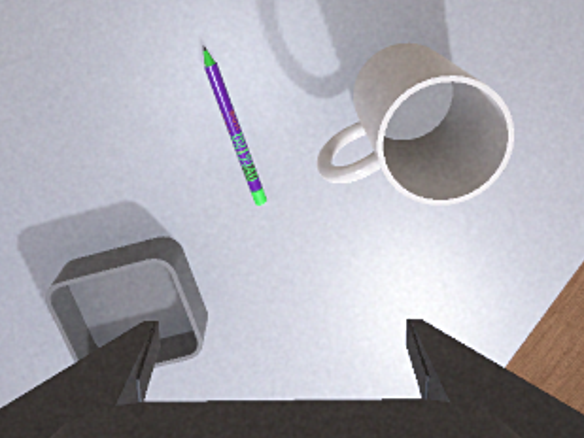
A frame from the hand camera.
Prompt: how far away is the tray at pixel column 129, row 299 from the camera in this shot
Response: 464mm

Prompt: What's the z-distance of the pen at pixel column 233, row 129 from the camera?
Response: 396mm

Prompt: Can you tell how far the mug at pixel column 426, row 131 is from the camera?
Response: 405mm

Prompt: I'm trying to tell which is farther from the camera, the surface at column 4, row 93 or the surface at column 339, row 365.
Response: The surface at column 339, row 365

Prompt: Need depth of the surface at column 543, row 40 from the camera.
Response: 380mm

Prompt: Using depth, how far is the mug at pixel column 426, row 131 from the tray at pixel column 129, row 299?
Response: 264mm

